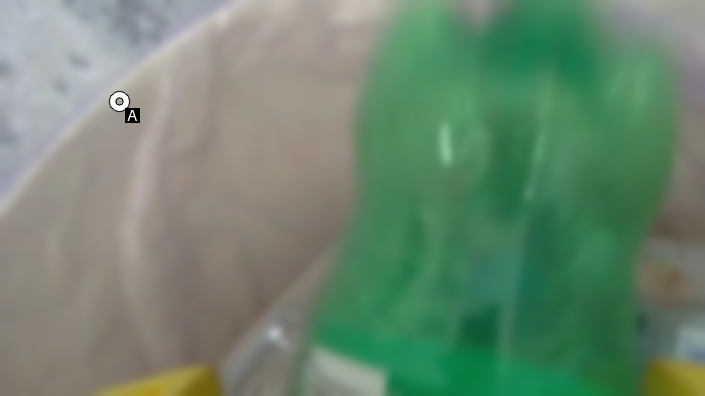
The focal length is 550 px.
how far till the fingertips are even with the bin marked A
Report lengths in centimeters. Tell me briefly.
Roughly 9.6 centimeters.
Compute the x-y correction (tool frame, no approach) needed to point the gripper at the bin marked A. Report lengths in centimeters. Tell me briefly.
Slide 9.8 centimeters left and 2.3 centimeters up.
